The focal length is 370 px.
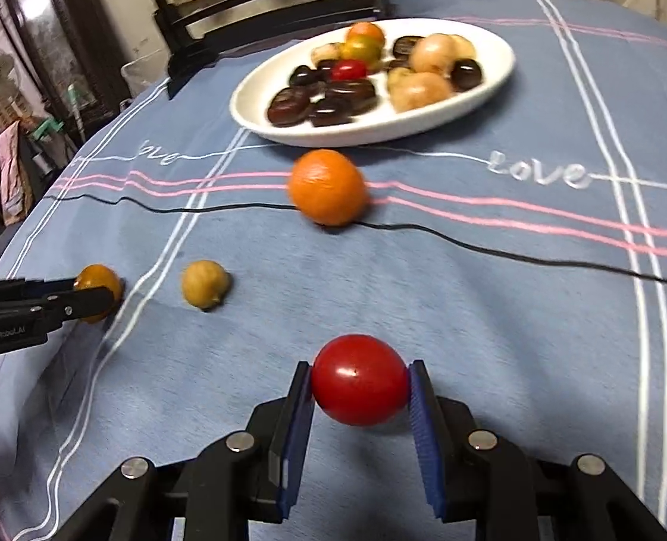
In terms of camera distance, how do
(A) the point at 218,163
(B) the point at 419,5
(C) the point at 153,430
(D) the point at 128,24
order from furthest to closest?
1. (D) the point at 128,24
2. (B) the point at 419,5
3. (A) the point at 218,163
4. (C) the point at 153,430

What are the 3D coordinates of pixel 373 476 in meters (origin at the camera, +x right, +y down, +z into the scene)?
(0.014, 0.080, 0.125)

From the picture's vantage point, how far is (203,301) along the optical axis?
199mm

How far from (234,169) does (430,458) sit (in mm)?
269

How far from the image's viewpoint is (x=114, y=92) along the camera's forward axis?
1257 mm

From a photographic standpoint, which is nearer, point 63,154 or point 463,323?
point 463,323

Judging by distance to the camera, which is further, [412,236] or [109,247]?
[109,247]

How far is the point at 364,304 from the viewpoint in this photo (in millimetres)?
177

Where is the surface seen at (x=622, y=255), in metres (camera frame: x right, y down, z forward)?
(0.146, -0.009, 0.143)

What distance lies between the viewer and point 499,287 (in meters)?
0.159

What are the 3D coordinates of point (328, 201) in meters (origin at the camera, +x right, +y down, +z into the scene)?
(-0.003, -0.037, 0.193)

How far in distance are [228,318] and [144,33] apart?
5.390ft

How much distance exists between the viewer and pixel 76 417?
0.185m

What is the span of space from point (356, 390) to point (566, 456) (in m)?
0.088

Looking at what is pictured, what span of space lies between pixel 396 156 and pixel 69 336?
284mm

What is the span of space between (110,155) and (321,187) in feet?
1.272

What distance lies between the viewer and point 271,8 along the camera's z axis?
0.999 meters

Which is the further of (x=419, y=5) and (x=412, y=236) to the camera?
(x=419, y=5)

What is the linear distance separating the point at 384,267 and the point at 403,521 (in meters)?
0.121

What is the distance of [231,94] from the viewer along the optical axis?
39.3 cm

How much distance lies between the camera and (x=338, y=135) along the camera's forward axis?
8.82 inches

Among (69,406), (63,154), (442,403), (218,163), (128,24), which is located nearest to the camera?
(442,403)

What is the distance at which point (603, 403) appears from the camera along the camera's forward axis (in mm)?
111
